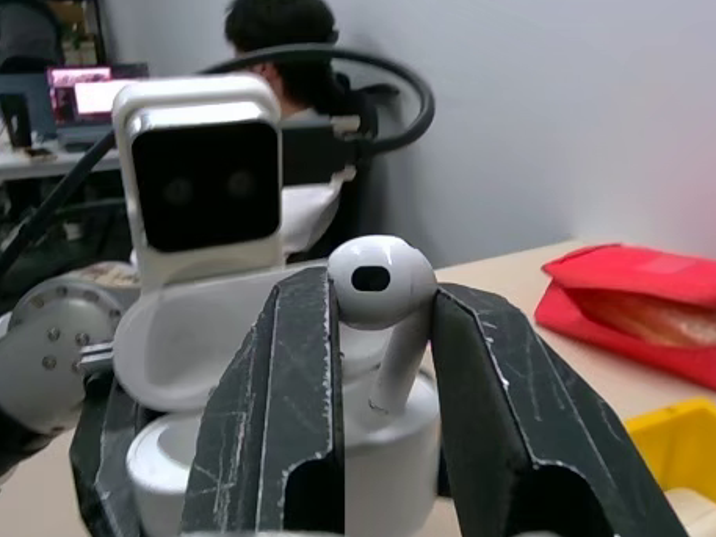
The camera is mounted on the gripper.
Q1. What's the range from the camera to the surface at x=378, y=320?
(A) 0.030 meters (B) 0.174 meters (C) 0.053 meters (D) 0.096 meters
A1. (D) 0.096 meters

Q2. What's the range from the camera to the surface at x=497, y=396?
(A) 0.041 meters (B) 0.067 meters
A2. (B) 0.067 meters

Q3. How far does the camera sit from the surface at x=240, y=111?
(A) 0.325 meters (B) 0.089 meters (C) 0.170 meters
A3. (C) 0.170 meters

Q4. Is it the surface at x=138, y=404 or the surface at x=33, y=440 that's closer to the camera?
(A) the surface at x=138, y=404 (B) the surface at x=33, y=440
A4. (A) the surface at x=138, y=404

Q5. What is the depth value of the surface at x=517, y=464?
(A) 0.061 meters (B) 0.029 meters (C) 0.014 meters
A5. (A) 0.061 meters

Q6. Estimate the real-world distance between the surface at x=398, y=257 and the surface at x=517, y=464.
(A) 0.043 meters (B) 0.029 meters
A6. (A) 0.043 meters

Q7. Depth of the surface at x=398, y=257 from the viewer?
(A) 0.033 meters (B) 0.057 meters (C) 0.019 meters (D) 0.098 meters
A7. (D) 0.098 meters

